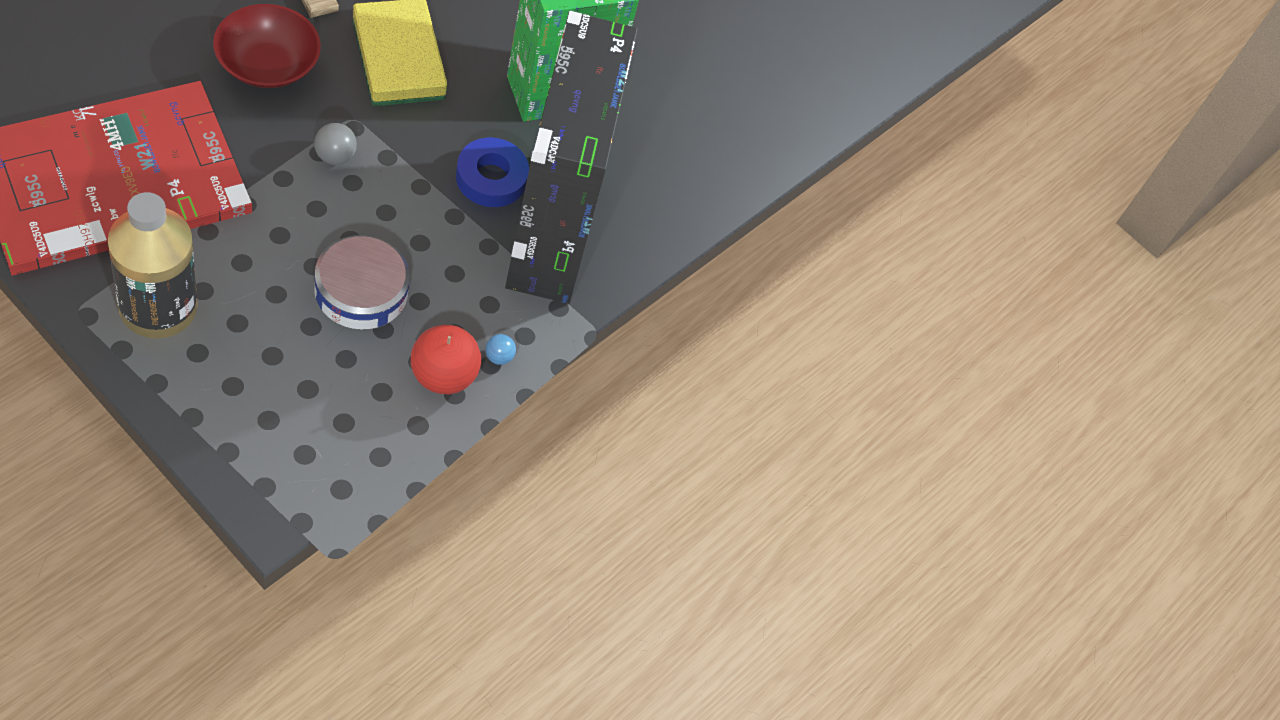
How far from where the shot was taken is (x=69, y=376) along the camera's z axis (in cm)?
229.9

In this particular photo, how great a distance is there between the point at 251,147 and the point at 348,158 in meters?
0.096

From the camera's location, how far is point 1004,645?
2.344 metres

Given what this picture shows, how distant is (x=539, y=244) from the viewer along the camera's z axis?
1540 mm

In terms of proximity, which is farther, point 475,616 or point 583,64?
point 475,616

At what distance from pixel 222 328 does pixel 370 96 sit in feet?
0.981

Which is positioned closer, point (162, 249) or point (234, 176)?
point (162, 249)

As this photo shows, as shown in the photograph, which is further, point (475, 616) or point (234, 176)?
point (475, 616)

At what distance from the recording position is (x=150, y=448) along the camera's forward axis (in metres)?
1.468

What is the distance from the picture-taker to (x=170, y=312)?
1491 millimetres

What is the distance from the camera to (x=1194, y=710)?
92.33 inches

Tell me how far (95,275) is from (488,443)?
886 millimetres

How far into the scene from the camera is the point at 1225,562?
8.114 feet

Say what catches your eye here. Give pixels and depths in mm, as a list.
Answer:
- ball (335, 143): 1615 mm

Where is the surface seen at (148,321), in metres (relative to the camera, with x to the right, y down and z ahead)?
(-0.428, -0.034, 1.495)

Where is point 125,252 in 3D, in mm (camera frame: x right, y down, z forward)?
(-427, -89, 1424)

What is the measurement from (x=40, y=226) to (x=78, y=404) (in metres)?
0.792

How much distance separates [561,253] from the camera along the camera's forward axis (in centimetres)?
154.6
